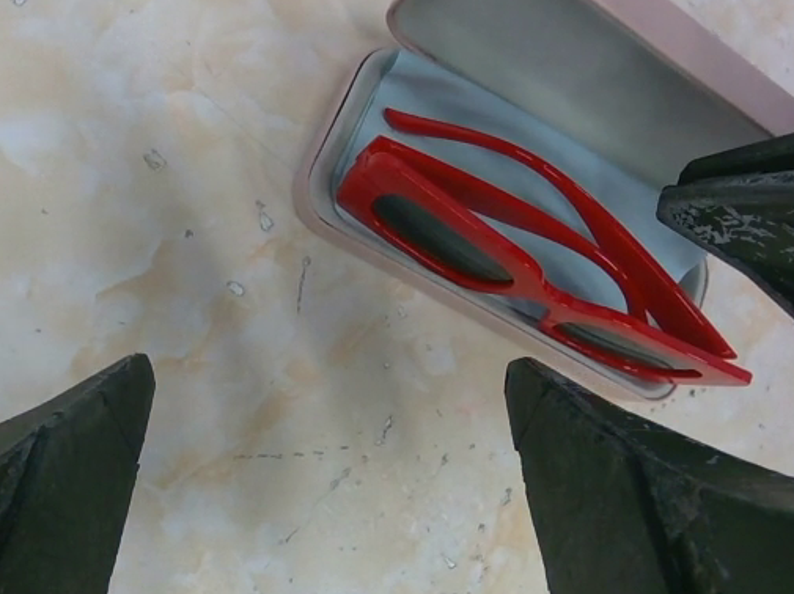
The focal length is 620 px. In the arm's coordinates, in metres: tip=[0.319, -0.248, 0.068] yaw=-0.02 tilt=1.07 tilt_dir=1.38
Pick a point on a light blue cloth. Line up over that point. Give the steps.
Light blue cloth: pixel (420, 88)
Where the gripper would land: (284, 380)
Gap right in the picture ≈ 0.041 m
Gap up in the picture ≈ 0.097 m
Picture right, in the arm's axes = (cos(yaw), sin(yaw)) = (cos(-0.02), sin(-0.02)) = (1.000, -0.020)
Picture up, in the arm's axes = (-sin(yaw), cos(yaw)) = (0.020, 1.000)
Move = gap right × picture right + gap up × picture up = 0.041 × (1.000, -0.020) + 0.097 × (0.020, 1.000) = (0.043, 0.096) m
New position = tip + move = (0.319, -0.248) + (0.043, 0.096) = (0.362, -0.152) m
Distance to move = √(0.043² + 0.096²) = 0.105 m
Lined up to begin with (within 0.02 m)? 0.105 ≥ 0.02, so no
